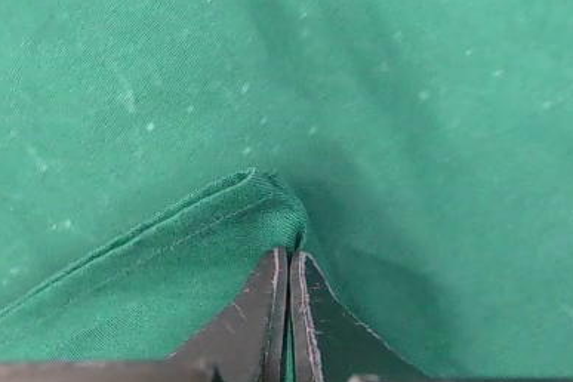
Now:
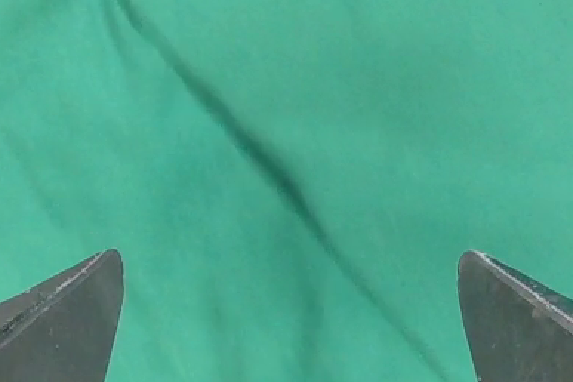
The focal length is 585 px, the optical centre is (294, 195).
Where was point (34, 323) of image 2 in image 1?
on the gripper
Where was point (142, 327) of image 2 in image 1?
out of view
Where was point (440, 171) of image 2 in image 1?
out of view
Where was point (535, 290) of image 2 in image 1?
on the gripper
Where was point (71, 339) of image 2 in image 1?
on the gripper
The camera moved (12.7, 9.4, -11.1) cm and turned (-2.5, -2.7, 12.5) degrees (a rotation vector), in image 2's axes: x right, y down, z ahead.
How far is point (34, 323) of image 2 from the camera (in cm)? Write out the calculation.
Same point in image 1: it moves with the camera, so can't triangulate
Estimated depth: about 9.9 cm
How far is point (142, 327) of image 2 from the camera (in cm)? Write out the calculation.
Same point in image 1: out of view, so can't triangulate
Estimated depth: about 30.9 cm
